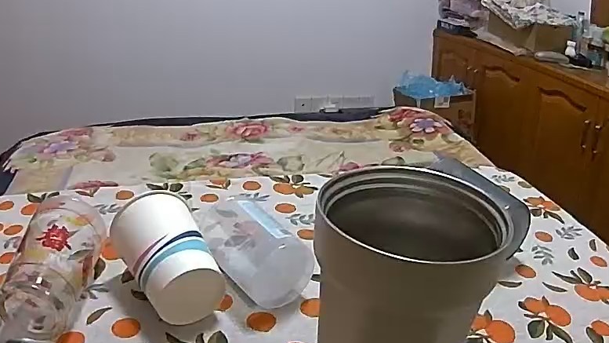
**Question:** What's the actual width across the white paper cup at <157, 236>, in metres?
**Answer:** 0.055 metres

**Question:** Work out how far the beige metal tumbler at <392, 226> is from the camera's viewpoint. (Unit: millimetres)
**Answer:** 240 millimetres

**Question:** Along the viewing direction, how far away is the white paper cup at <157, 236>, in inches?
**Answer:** 13.0 inches

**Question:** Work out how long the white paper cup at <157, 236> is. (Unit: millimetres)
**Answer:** 102 millimetres

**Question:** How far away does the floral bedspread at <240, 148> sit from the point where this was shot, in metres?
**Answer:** 1.351 metres

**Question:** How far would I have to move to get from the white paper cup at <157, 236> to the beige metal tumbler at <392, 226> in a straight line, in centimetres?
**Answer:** 16.4 centimetres

